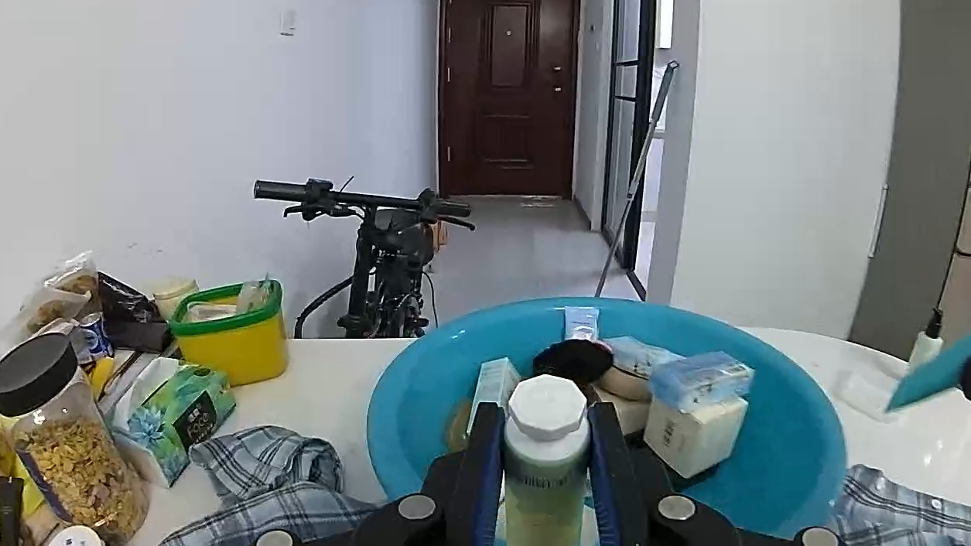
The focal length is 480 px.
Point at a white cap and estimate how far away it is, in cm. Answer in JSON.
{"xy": [547, 405], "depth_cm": 10.1}
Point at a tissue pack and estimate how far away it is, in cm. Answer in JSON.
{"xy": [175, 414], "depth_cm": 33.2}
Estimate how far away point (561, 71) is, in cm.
379.8
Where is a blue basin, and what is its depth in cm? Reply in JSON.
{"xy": [794, 476], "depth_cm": 29.2}
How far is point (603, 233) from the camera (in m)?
3.416
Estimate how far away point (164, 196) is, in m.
0.698
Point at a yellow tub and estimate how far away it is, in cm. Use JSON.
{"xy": [237, 332], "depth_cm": 44.0}
